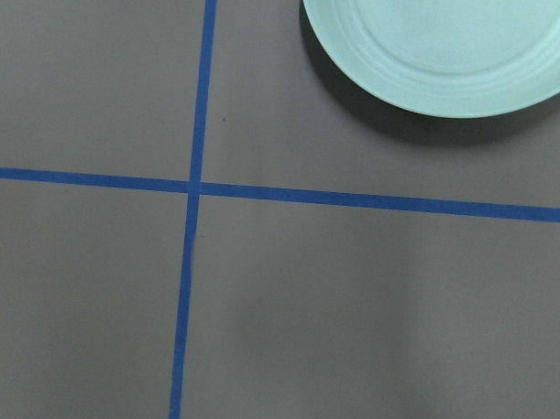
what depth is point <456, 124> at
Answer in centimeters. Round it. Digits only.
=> 31
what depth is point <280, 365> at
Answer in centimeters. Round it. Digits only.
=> 34
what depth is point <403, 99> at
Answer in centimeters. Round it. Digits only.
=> 30
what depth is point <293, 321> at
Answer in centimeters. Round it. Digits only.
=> 34
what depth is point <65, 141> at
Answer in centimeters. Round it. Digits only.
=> 38
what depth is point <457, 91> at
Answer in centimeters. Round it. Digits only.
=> 30
